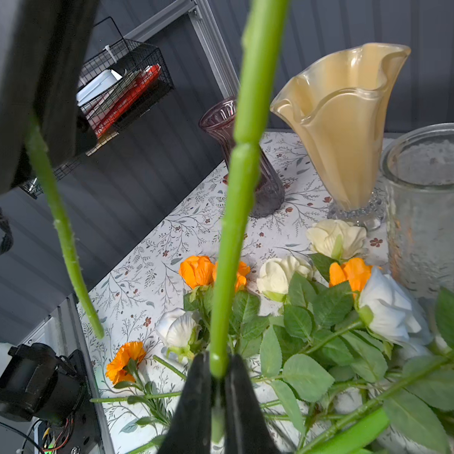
> Interpolating halfway from the orange marigold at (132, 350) toward the cream wavy vase at (331, 103), is the new point to the right or left of where you started?
right
> To keep a tool well away from the orange marigold, on which side of the purple vase at (215, 128) should it wait, left or right in the image?
right
> After flipping this image so left swaps with right, is the cream wavy vase at (331, 103) on the right or left?
left
> If a scanner read the photo column by column starting from the left, which would it reach first: the purple vase at (215, 128) or the white rose at (336, 238)?
the purple vase
> If objects in the photo were listed from top to bottom, which of the orange marigold or the white rose at (336, 238) would come earlier?
the white rose
> Suppose the image is cut in two down the middle and only the right piece is saved. Is the white rose at (336, 238) in the saved piece?
yes
